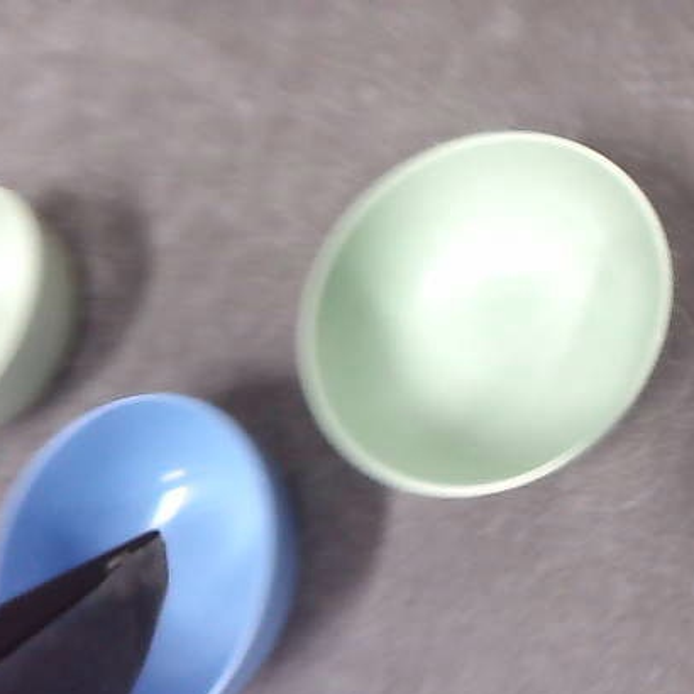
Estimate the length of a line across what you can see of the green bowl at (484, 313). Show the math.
Real span ≈ 13.7 cm
Edges: (344, 454), (624, 174)
Apparent span = √((624 − 344)² + (454 − 174)²) = 396 px
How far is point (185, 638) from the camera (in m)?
0.34
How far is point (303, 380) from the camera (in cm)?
35.7
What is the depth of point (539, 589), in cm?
29.1
